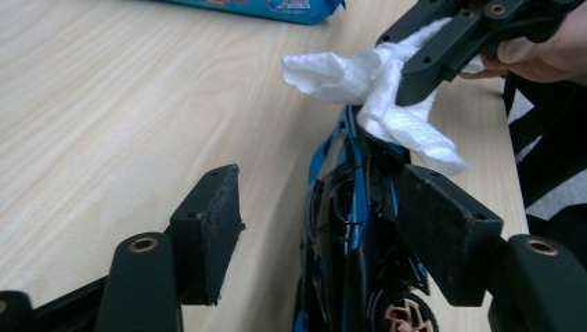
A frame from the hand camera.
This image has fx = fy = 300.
distance from the wipe at pixel 360,72 to the spot at pixel 65,109 (metres): 0.164
the spot at pixel 65,109 depth (from camera) (metres): 0.169
range to the wipe at pixel 360,72 (metres): 0.115
d(the spot at pixel 165,161, the spot at pixel 194,112) (metres): 0.040
d_depth(the spot at pixel 432,121, the spot at pixel 147,40) (metres): 0.038
point-to-point distance the spot at pixel 108,44–the spot at pixel 432,121 (metres): 0.251
farther object (the spot at pixel 165,161 | the spot at pixel 223,76): spot at pixel 223,76
